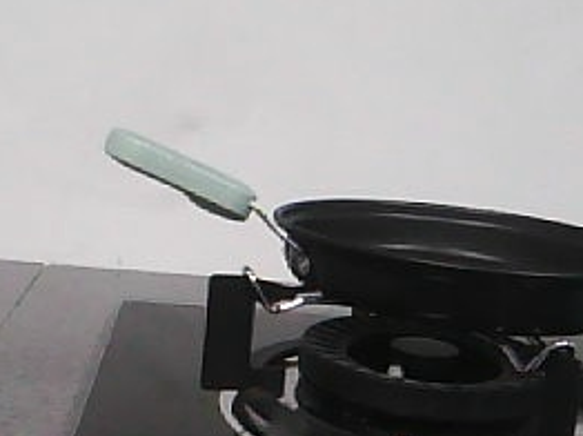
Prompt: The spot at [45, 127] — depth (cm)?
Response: 73.2

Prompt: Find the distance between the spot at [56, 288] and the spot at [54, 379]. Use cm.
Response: 17.5

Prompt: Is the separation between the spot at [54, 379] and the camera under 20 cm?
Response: Nope.

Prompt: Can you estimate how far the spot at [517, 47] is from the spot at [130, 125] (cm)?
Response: 26.2

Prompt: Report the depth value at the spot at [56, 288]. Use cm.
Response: 68.4

